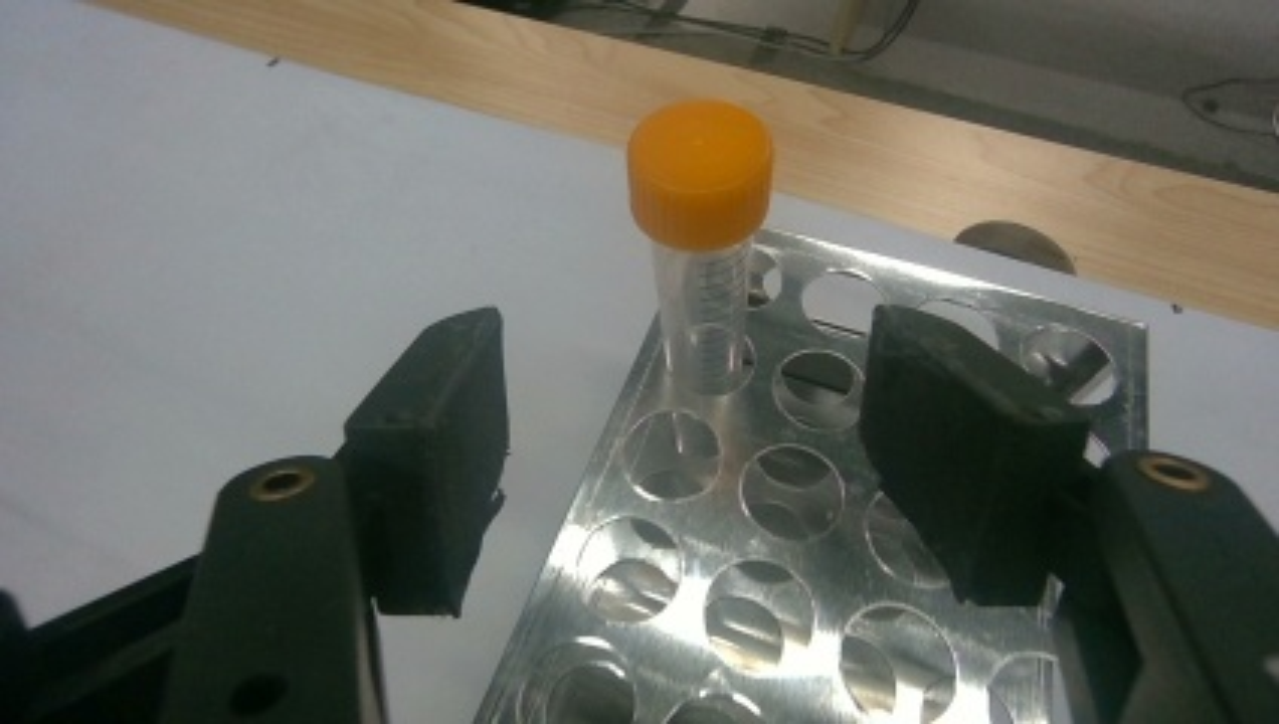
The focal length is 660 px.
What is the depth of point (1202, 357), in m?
0.223
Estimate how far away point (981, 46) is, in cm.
148.0
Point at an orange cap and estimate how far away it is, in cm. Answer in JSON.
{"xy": [698, 149], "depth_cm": 9.2}
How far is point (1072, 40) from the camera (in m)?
1.491
